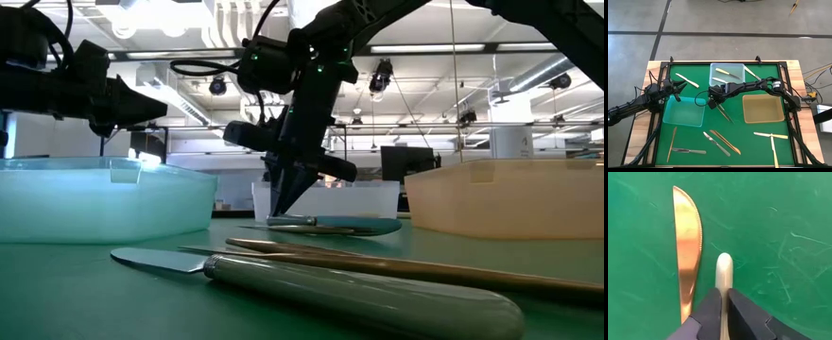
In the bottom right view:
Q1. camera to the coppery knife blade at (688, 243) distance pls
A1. That's 9.5 cm.

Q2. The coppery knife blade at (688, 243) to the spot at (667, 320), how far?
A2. I'd say 3.5 cm.

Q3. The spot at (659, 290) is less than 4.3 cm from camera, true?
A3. no

